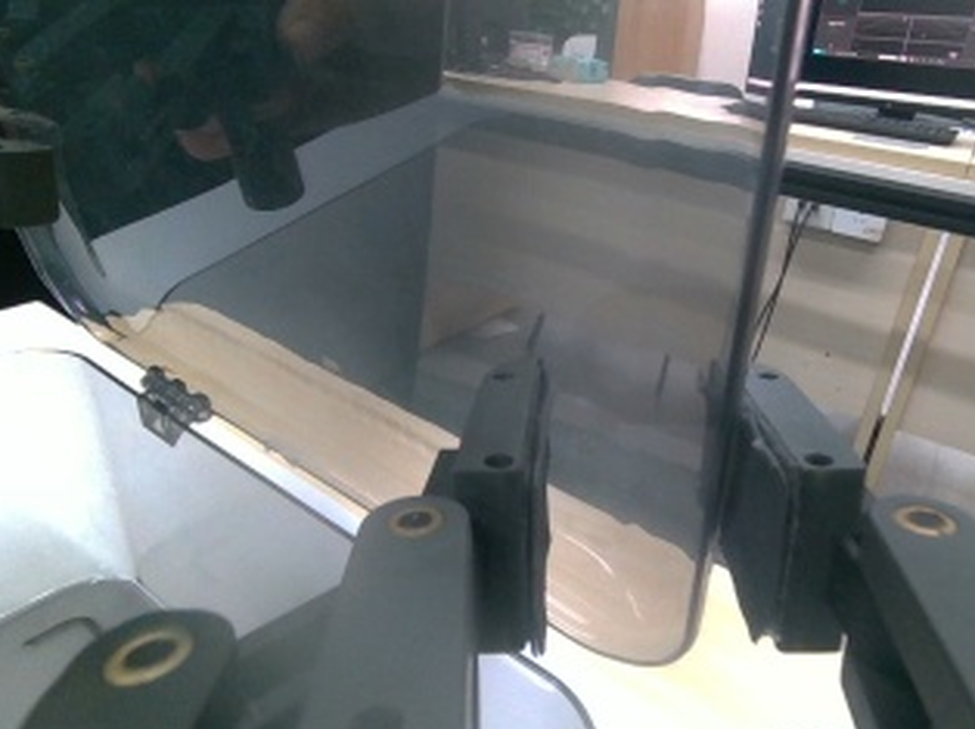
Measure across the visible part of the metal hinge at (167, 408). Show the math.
Real span ≈ 1.7 cm
Edge pixels: (152, 432), (185, 383)
Span in the image = √((185 - 152)² + (432 - 383)²) = 59 px
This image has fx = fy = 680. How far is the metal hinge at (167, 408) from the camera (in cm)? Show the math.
Depth = focal length · real span / span in the image = 680 · 1.7 / 59 = 19.6 cm
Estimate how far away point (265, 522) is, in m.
0.178
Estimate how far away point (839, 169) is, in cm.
83.3
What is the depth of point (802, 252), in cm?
121.6
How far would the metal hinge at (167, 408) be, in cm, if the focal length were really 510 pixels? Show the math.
Depth = focal length · real span / span in the image = 510 · 1.7 / 59 = 14.7 cm
